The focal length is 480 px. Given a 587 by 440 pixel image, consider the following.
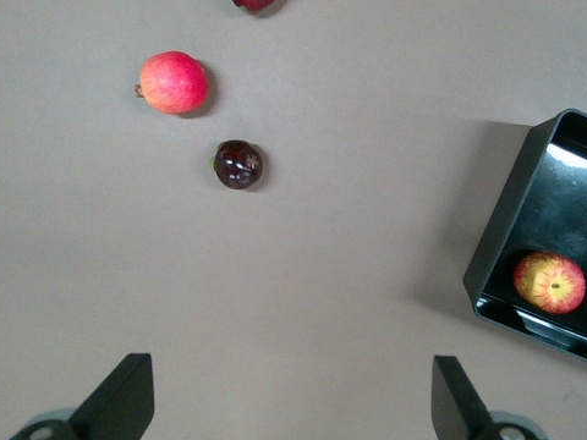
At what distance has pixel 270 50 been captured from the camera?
597 millimetres

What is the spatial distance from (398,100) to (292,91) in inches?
5.27

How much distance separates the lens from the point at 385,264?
0.614 metres

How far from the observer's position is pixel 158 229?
64.8 centimetres

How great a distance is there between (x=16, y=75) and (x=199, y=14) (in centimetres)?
26.4

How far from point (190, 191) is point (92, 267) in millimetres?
176

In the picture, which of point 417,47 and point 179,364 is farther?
point 179,364

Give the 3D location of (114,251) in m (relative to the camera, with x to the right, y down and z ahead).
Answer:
(-0.243, 0.042, 0.661)

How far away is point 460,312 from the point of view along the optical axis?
610mm

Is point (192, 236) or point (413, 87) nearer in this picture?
point (413, 87)

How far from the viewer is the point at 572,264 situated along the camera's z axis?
1.729 ft

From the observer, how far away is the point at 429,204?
0.597 m

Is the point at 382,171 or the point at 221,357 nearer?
the point at 382,171

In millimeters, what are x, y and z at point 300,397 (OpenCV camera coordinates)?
(10, 241, 653)

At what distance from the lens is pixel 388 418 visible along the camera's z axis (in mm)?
641

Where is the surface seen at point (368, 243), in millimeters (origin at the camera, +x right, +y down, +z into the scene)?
(98, 31, 614)

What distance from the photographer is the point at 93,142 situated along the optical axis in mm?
644

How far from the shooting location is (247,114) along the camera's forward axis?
24.09 inches

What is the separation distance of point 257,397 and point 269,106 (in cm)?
39.3

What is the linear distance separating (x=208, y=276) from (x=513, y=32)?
1.637 feet

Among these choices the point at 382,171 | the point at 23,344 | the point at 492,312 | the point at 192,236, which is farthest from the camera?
the point at 23,344

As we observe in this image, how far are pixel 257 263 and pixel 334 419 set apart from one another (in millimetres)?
238

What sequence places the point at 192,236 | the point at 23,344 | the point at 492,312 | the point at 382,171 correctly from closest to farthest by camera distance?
the point at 492,312
the point at 382,171
the point at 192,236
the point at 23,344
